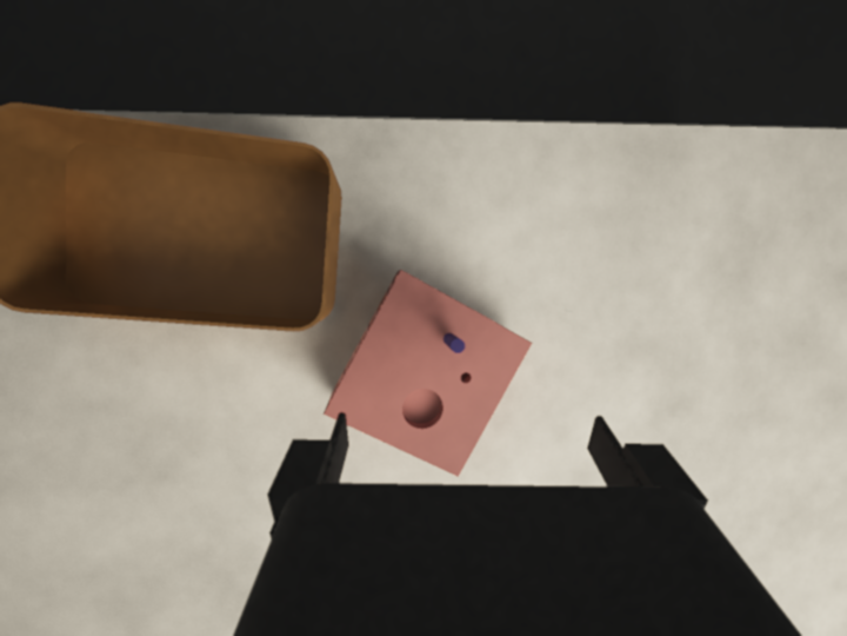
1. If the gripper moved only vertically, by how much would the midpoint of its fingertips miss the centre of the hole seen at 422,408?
About 1.6 centimeters
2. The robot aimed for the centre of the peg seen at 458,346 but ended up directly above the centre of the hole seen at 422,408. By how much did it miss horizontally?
About 4.3 centimeters
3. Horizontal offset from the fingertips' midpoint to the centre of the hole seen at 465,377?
About 1.5 centimeters
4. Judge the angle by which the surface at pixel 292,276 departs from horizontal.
About 0 deg
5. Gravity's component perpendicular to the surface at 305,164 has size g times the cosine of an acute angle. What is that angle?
About 89 deg
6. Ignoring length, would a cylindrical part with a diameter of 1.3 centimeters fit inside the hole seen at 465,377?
No
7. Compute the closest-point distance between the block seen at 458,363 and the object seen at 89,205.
About 2.5 centimeters
